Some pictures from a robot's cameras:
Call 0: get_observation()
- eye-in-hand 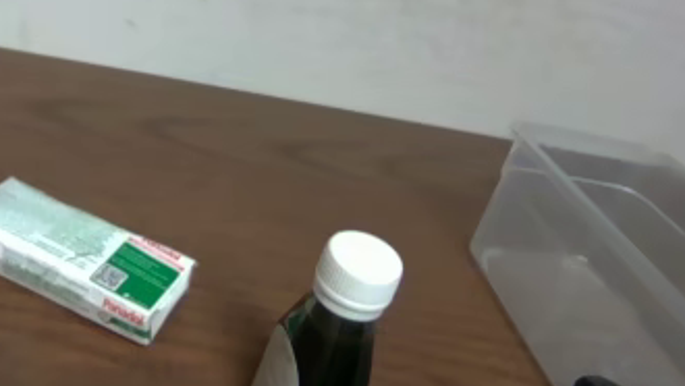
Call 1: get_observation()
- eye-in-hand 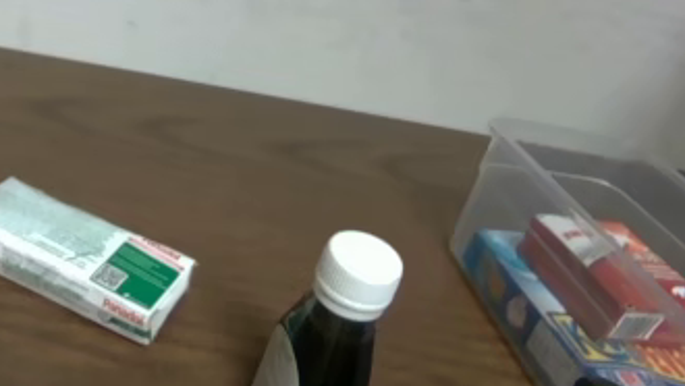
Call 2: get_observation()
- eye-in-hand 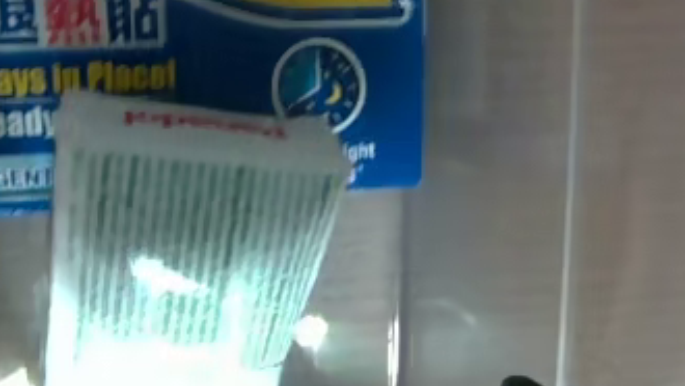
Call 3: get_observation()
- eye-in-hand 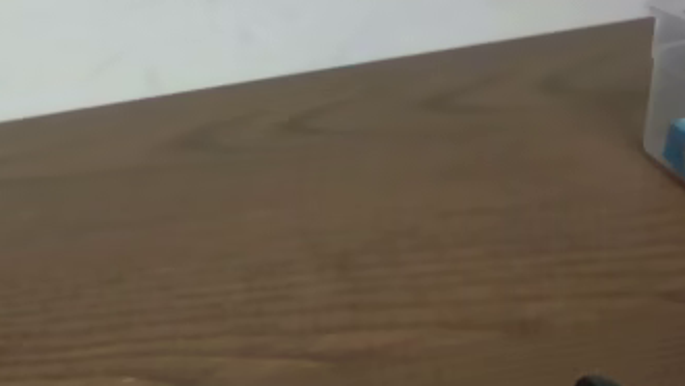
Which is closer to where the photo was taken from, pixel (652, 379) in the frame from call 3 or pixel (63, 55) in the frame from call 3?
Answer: pixel (652, 379) in the frame from call 3
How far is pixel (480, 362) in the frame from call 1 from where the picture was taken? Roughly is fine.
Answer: 0.41 m
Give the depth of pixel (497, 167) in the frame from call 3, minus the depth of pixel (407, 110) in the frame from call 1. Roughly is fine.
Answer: -0.21 m
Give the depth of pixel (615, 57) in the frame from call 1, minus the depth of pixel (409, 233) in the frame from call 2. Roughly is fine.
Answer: 0.51 m
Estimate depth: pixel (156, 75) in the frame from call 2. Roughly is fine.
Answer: 0.13 m
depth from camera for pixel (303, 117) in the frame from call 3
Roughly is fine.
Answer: 0.55 m
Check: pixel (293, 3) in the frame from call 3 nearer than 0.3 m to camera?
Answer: no
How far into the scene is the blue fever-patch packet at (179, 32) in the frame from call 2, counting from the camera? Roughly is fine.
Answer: 0.13 m
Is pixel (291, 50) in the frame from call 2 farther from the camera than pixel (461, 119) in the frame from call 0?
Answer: no
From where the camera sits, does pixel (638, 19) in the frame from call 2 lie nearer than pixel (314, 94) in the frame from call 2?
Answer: no
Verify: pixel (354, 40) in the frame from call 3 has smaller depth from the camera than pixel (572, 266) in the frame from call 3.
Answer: no
